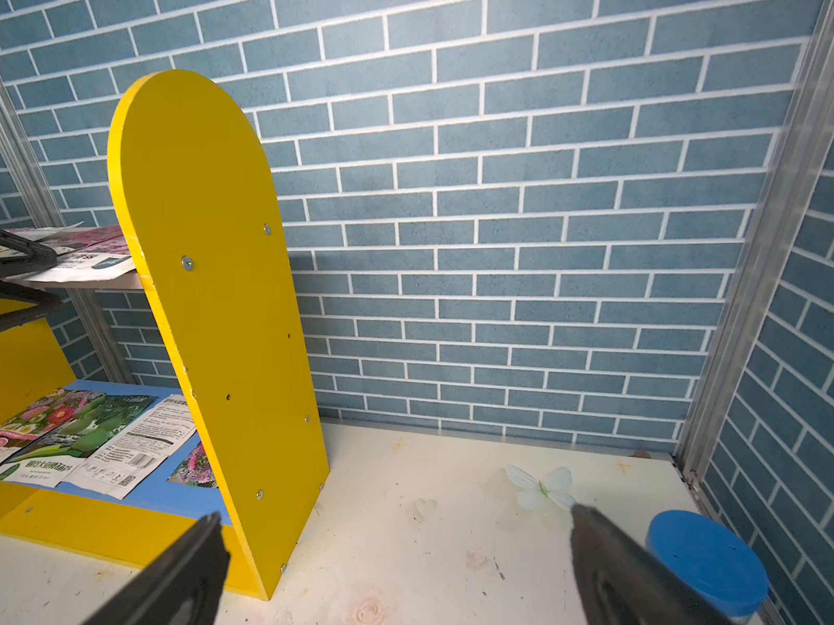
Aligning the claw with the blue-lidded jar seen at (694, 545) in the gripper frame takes 23.9 centimetres to the right and 18.0 centimetres down.
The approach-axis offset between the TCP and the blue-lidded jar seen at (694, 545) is 11.4 centimetres.
